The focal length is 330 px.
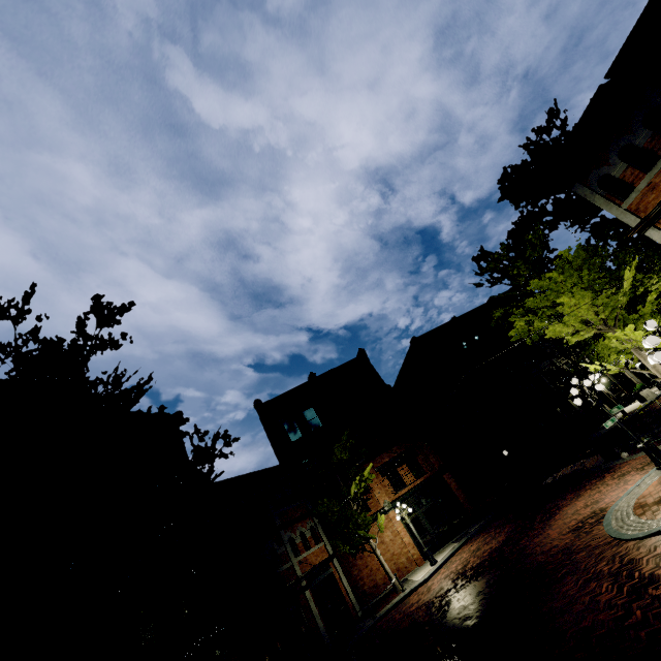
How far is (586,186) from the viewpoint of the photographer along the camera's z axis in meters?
11.7

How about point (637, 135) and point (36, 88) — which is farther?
point (36, 88)

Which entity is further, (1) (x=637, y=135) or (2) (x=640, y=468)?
(2) (x=640, y=468)

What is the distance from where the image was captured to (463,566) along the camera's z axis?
52.3 ft

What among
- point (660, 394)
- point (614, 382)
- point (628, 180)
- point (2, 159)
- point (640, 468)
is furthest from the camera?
point (2, 159)

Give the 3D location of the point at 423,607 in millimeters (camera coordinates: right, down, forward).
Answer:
(3966, 11767, 14023)

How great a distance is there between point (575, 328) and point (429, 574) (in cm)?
1473

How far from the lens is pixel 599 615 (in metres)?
6.68

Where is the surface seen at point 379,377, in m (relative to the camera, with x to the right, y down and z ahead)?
(4.29, 4.11, 28.92)

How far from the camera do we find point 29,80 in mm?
78500

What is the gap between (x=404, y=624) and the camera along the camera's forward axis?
13680mm

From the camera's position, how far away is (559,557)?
10344 mm

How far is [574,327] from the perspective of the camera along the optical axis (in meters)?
13.6

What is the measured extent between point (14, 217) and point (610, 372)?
363ft

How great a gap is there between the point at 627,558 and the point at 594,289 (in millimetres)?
8486

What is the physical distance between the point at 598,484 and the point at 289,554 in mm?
16073

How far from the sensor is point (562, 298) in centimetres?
1224

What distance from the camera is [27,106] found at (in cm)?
7888

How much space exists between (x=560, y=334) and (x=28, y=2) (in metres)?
125

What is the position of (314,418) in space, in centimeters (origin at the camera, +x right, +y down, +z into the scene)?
(-131, 723, 2705)

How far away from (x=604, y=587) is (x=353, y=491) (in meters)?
13.6

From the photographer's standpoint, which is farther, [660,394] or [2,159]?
[2,159]

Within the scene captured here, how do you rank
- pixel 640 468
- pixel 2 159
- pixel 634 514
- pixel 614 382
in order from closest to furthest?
pixel 634 514, pixel 640 468, pixel 614 382, pixel 2 159
